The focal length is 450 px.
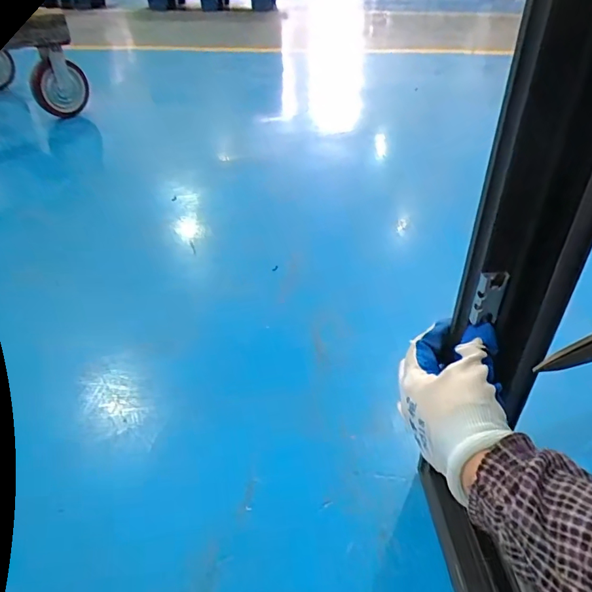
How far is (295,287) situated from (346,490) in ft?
4.116

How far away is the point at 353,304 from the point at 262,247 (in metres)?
0.523

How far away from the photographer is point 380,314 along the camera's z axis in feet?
6.662

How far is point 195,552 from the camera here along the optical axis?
0.452 meters

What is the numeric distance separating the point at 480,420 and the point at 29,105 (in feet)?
5.539

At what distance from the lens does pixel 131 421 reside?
58.8cm

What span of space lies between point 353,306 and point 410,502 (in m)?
1.471

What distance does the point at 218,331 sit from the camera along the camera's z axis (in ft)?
6.116

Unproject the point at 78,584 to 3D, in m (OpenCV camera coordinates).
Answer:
(-0.206, 0.274, 0.431)

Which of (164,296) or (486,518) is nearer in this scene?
(486,518)

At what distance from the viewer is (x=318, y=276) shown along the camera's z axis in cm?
178.6

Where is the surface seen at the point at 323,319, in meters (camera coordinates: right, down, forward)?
(0.112, 0.096, 1.873)

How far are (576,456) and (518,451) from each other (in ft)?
1.278

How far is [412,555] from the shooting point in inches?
18.32

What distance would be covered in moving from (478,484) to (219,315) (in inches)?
62.60

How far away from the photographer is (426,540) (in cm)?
47.8

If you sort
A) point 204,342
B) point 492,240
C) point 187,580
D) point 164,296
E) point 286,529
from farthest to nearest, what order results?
point 204,342, point 164,296, point 286,529, point 187,580, point 492,240

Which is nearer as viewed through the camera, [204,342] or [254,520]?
[254,520]

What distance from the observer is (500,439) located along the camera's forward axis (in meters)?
0.289

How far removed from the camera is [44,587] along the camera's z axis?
0.434m

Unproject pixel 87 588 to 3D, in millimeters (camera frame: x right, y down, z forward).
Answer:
(-197, 276, 427)

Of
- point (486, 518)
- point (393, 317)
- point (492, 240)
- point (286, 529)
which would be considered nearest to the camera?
point (486, 518)

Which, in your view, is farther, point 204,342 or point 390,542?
point 204,342
